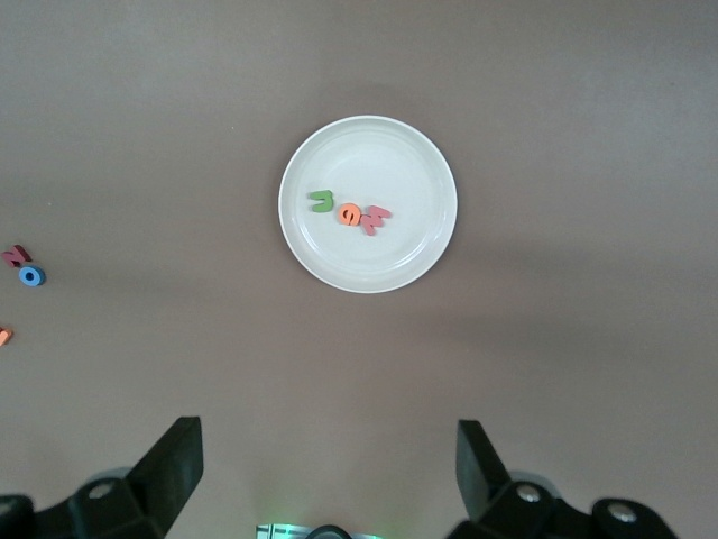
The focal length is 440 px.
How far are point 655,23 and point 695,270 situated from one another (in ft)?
0.93

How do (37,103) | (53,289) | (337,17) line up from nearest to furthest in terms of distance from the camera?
1. (337,17)
2. (37,103)
3. (53,289)

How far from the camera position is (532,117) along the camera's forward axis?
0.47 meters

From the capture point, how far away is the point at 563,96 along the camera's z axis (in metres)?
0.47

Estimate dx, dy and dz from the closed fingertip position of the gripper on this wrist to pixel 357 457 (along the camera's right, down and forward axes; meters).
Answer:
(0.004, 0.202, 0.445)

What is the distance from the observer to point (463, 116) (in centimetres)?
47.6

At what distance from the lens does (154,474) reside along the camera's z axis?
11.5cm

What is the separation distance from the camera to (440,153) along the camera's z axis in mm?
464

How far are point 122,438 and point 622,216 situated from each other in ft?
2.35

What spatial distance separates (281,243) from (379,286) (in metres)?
0.13

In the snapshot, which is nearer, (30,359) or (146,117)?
(146,117)

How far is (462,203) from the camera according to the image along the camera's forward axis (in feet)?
1.65

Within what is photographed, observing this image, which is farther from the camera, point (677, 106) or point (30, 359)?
point (30, 359)

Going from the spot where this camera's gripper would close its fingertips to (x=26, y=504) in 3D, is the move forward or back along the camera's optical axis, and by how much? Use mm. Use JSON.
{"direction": "back", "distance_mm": 58}

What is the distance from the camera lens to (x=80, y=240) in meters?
0.52

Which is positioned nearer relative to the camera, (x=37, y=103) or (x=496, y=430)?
(x=37, y=103)

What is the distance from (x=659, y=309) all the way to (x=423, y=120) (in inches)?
14.73

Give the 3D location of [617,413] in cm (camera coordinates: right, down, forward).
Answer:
(34.4, 19.2, 57.8)

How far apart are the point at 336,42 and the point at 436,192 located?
0.19m

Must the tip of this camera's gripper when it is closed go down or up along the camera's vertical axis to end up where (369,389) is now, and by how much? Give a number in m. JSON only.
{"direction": "down", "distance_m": 0.097}

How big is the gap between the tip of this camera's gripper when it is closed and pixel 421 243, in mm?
367

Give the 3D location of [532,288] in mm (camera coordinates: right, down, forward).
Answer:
(209, 21, 530)

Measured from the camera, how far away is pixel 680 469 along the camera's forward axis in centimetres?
60.1

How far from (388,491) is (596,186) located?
0.49 m

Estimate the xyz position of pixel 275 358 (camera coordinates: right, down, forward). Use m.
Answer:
(-0.113, 0.114, 0.566)

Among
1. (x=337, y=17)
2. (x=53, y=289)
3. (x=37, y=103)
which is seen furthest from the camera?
(x=53, y=289)

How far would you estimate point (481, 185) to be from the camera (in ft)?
1.63
